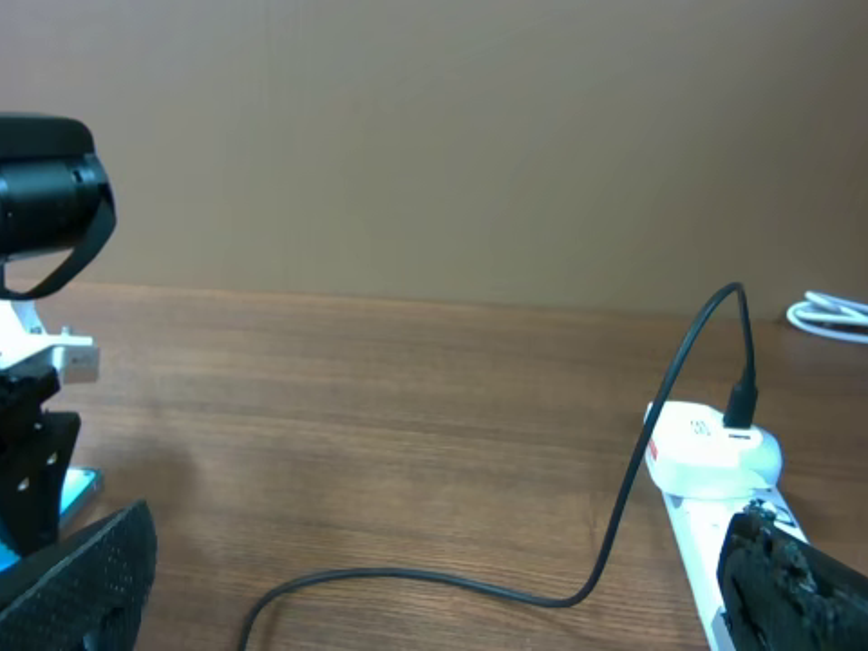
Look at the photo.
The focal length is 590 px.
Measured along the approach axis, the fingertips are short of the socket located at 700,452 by 19.7 cm.
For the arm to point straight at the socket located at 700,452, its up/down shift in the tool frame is 13.1 cm down.
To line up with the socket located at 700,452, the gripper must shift right.
